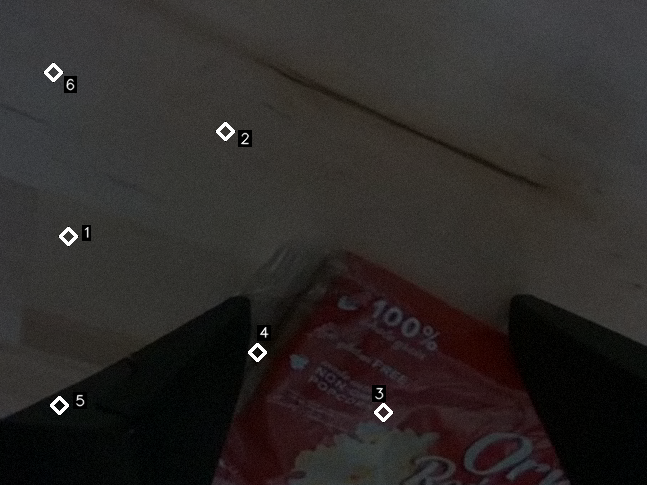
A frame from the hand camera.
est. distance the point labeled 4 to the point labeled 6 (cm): 7.0
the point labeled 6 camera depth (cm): 8.9
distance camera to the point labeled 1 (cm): 10.6
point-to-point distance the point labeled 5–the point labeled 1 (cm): 5.4
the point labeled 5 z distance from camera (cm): 6.2
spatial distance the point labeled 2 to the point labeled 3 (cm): 7.5
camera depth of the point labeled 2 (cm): 9.4
